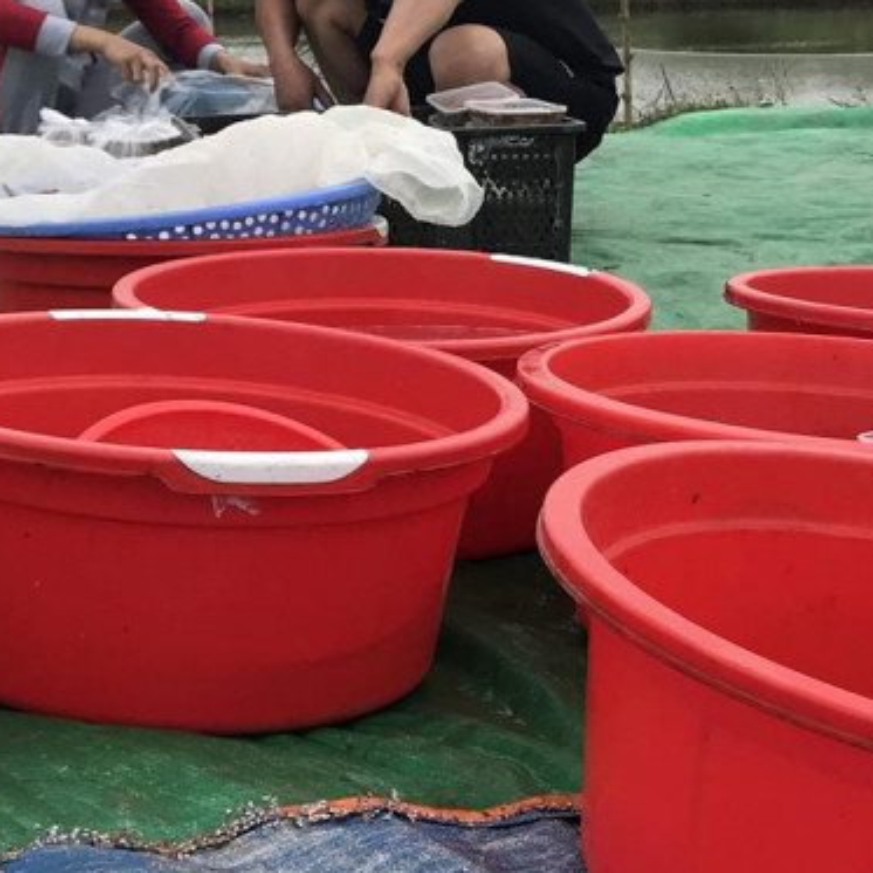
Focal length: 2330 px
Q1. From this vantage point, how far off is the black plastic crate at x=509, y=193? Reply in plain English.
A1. The camera is separated from the black plastic crate at x=509, y=193 by 430 centimeters.

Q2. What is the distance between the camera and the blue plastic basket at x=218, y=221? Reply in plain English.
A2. The blue plastic basket at x=218, y=221 sits 357 centimeters from the camera.

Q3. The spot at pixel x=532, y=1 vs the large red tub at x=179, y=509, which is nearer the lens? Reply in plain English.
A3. Of the spot at pixel x=532, y=1 and the large red tub at x=179, y=509, the one in front from the camera's view is the large red tub at x=179, y=509.

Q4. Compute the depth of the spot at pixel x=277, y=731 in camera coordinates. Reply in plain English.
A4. The camera sees the spot at pixel x=277, y=731 at a depth of 271 centimeters.

